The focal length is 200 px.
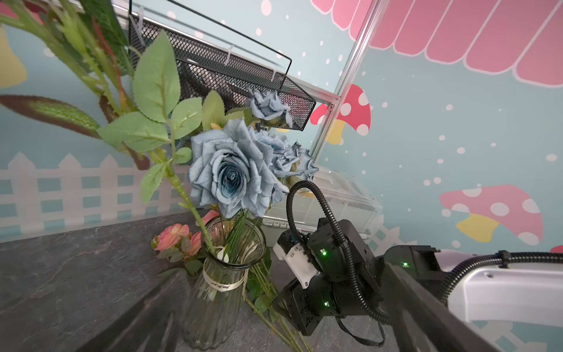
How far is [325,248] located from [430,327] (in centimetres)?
19.7

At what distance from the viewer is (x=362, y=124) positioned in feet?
2.483

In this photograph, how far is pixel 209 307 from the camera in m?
0.306

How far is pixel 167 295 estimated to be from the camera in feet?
0.266

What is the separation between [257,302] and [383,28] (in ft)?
2.916

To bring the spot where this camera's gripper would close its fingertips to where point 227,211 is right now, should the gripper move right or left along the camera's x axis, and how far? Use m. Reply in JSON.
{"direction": "left", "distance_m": 0.059}

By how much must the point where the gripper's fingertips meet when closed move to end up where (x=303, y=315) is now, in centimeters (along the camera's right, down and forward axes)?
(3.0, 16.8, 22.1)

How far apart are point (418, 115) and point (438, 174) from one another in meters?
0.182

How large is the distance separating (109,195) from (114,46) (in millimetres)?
505

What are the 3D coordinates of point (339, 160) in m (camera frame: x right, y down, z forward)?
(0.236, -0.043, 0.833)

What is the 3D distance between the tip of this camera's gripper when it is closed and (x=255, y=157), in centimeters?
11.7

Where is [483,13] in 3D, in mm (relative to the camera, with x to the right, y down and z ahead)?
(522, -386, 512)

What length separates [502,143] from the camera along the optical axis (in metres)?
0.492

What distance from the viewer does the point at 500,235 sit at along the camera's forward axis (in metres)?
0.496

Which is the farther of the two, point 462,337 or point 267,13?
point 267,13

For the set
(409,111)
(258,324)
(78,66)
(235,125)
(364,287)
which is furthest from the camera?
(409,111)

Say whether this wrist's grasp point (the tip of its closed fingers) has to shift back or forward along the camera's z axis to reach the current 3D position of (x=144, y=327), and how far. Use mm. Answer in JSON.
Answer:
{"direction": "back", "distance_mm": 27}

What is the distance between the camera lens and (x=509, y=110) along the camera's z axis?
0.482 metres

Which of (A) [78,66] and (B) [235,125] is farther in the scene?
(B) [235,125]

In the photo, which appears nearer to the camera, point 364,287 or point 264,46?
point 364,287

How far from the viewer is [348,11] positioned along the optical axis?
2.131 ft

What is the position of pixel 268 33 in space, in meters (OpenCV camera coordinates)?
(-0.044, -0.350, 0.534)

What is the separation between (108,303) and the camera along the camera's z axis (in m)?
0.353

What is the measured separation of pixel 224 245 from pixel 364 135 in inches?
25.70

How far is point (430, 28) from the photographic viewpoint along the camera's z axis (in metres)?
0.596

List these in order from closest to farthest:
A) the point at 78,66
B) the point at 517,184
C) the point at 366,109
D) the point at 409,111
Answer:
the point at 78,66 < the point at 517,184 < the point at 409,111 < the point at 366,109

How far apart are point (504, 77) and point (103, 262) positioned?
1.003m
